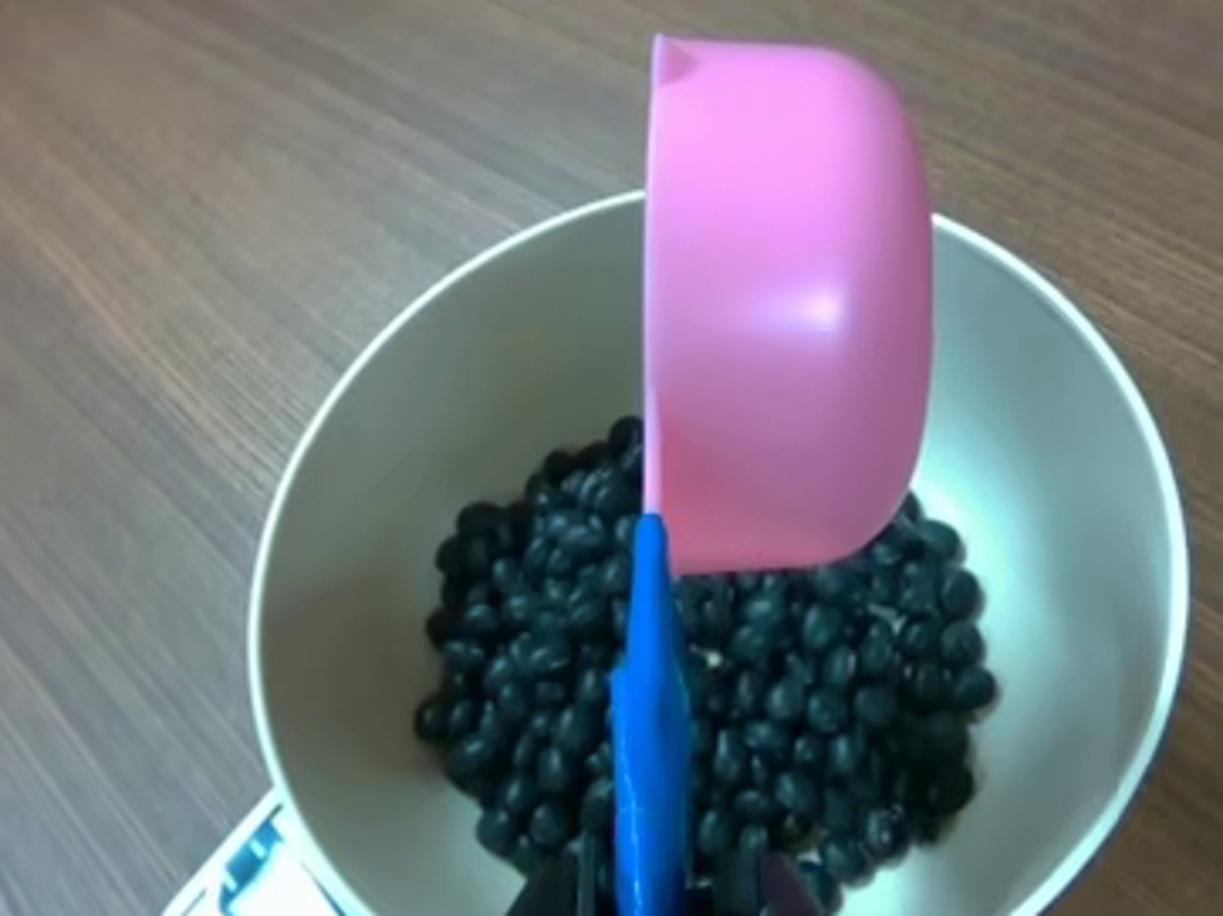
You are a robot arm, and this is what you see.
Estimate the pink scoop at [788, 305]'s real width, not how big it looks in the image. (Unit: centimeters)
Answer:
3.5 centimeters
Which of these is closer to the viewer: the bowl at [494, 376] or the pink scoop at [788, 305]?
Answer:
The pink scoop
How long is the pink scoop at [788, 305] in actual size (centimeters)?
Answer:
6.7 centimeters
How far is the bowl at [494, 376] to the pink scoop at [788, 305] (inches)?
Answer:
5.3 inches
